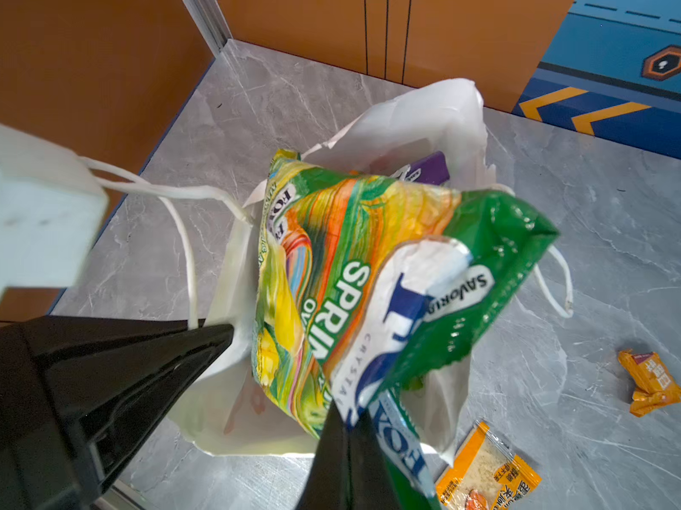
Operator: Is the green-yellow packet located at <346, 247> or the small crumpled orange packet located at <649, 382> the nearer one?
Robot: green-yellow packet
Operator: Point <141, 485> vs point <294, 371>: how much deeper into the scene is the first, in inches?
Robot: 10.9
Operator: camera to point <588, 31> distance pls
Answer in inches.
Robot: 13.8
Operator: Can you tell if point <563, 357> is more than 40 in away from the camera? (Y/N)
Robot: N
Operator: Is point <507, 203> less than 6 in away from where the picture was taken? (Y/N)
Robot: Y
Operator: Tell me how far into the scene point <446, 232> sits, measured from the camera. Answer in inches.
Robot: 2.8
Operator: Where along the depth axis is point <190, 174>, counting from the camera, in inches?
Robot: 20.5
